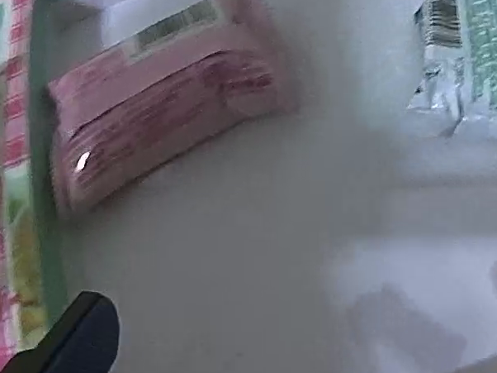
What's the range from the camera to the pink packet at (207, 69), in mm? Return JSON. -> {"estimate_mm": 174}
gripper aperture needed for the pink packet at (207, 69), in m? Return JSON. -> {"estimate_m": 0.047}
